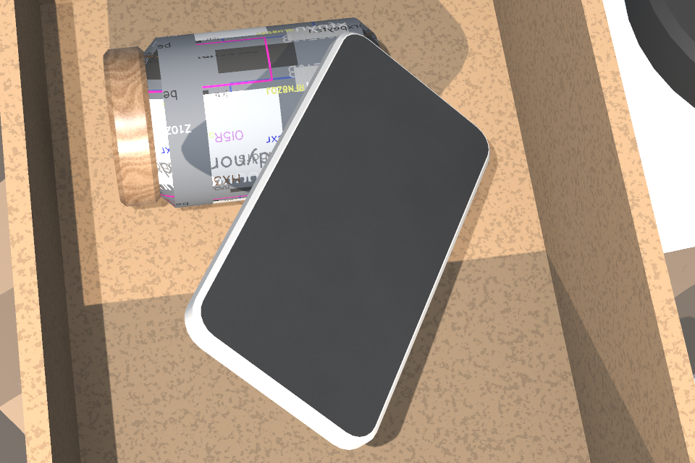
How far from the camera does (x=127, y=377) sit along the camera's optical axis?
0.597 meters

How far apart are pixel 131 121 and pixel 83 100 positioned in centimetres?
7.5

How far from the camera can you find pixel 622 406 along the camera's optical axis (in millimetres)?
542

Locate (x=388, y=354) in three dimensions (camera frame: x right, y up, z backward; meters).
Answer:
(0.013, -0.039, -0.516)

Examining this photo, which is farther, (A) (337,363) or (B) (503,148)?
(B) (503,148)

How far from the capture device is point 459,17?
0.664 metres

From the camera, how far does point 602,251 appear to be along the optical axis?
54.4 cm

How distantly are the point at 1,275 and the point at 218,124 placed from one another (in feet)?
0.360

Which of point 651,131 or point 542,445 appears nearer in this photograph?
point 542,445

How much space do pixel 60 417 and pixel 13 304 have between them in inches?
4.17

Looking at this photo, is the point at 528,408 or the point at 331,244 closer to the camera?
the point at 331,244

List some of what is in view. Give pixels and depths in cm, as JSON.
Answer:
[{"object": "phone", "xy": [342, 243], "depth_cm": 52.5}]

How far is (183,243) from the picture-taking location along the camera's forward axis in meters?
0.618

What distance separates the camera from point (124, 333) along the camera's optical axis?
60.3 centimetres

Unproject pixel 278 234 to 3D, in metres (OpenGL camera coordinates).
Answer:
(-0.022, -0.001, -0.511)

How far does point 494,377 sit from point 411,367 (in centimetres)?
3.2

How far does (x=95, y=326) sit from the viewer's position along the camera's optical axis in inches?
23.76

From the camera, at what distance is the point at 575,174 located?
1.866 feet
